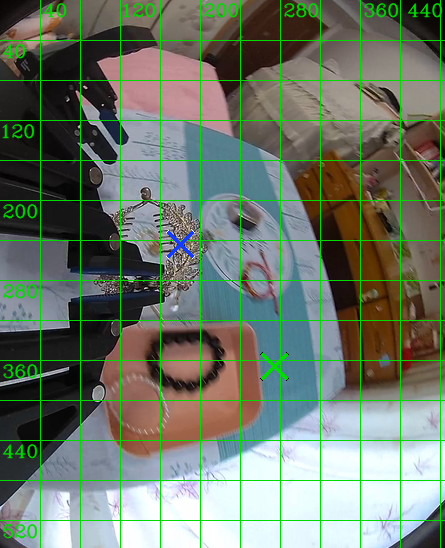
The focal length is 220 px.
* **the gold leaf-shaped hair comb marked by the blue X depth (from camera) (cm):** 14.7
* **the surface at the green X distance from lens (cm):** 31.4
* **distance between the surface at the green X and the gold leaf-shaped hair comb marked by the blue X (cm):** 26.3
